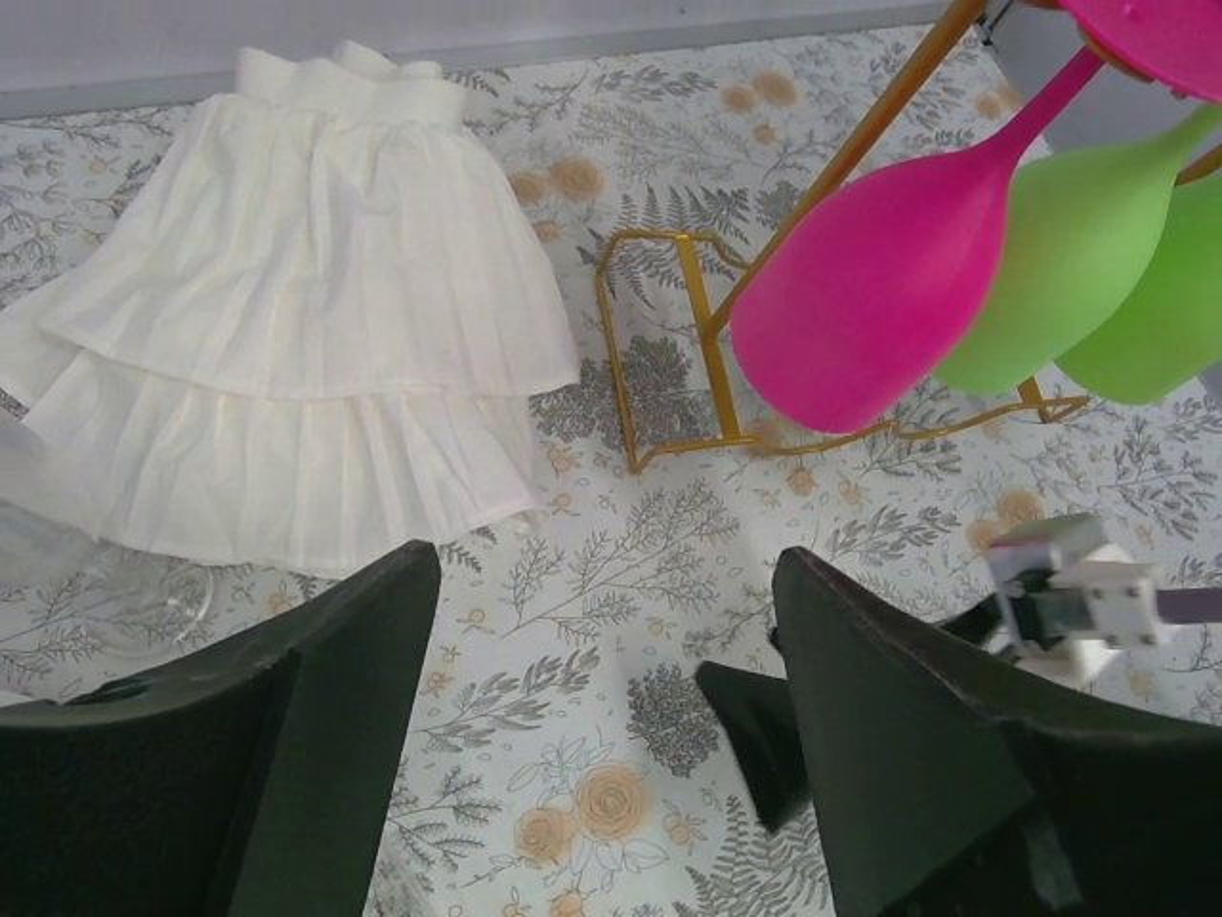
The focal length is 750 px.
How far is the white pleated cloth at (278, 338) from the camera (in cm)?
42.8
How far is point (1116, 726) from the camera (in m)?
0.063
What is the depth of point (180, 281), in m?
0.419
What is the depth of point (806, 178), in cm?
60.7
